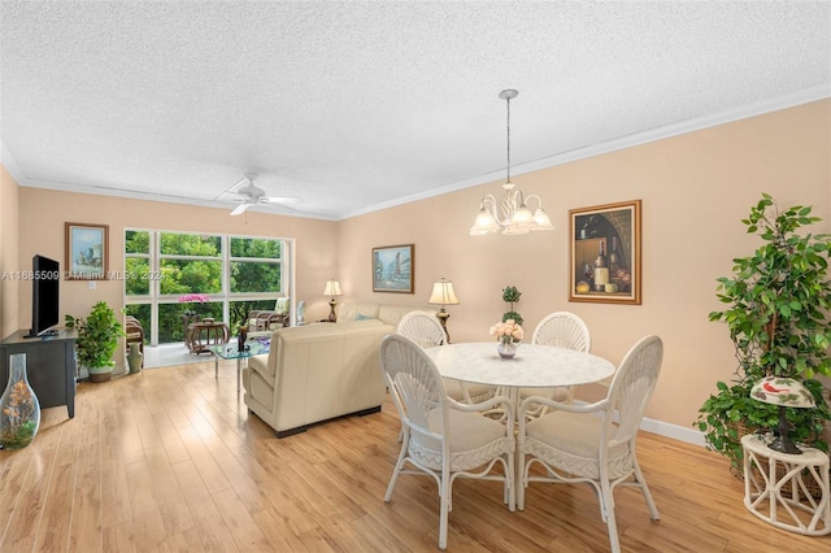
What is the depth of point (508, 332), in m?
2.602
